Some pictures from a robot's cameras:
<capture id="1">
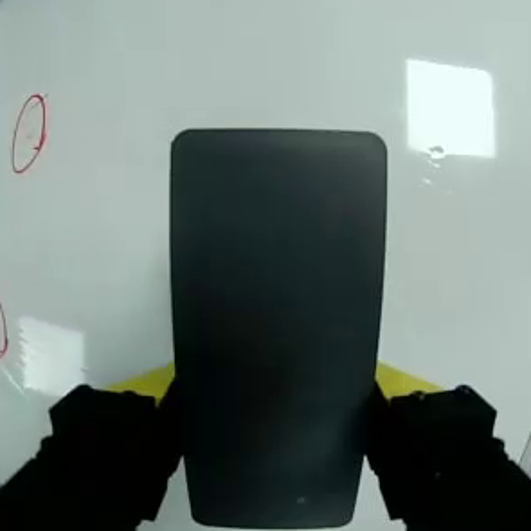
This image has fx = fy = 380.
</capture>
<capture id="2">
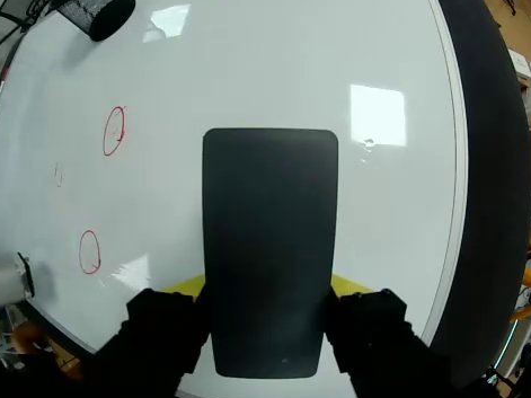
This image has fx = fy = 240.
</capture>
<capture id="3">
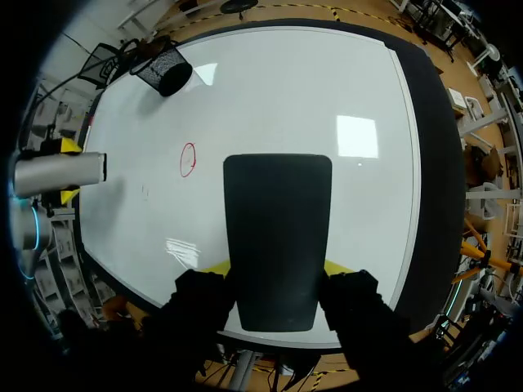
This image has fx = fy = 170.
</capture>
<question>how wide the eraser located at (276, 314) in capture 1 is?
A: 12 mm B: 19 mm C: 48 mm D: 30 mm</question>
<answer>C</answer>
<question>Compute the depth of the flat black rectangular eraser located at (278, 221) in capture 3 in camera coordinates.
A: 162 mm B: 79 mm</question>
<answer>B</answer>
